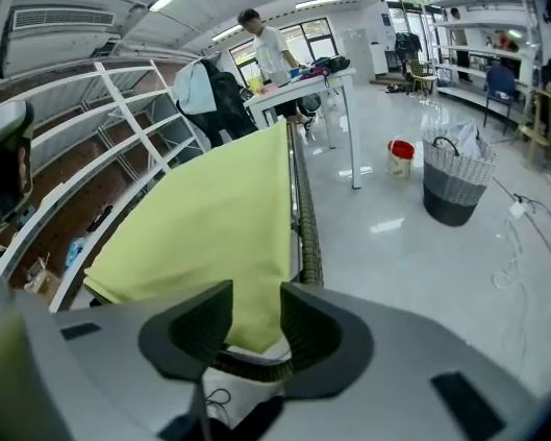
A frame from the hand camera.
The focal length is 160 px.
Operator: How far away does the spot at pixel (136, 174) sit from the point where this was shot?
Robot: The depth is 157.6 cm.
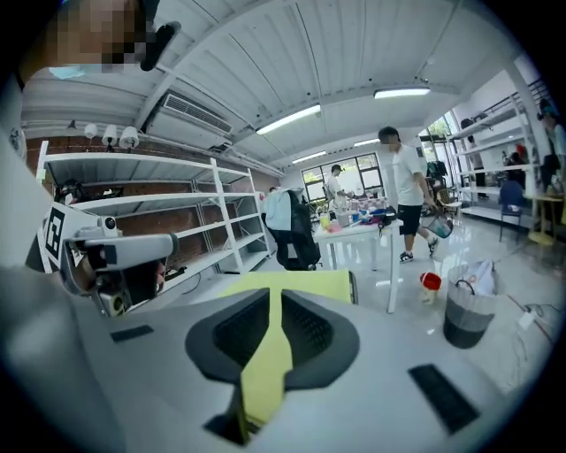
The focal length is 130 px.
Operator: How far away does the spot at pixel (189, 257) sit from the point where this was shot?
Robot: The depth is 183.9 cm.
